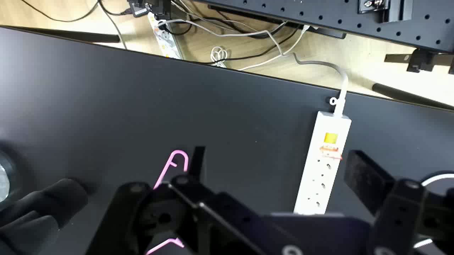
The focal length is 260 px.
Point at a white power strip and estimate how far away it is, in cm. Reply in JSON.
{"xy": [331, 128], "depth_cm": 46.2}
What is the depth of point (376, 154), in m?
0.508
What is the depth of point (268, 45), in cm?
128.7
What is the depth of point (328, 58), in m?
1.291
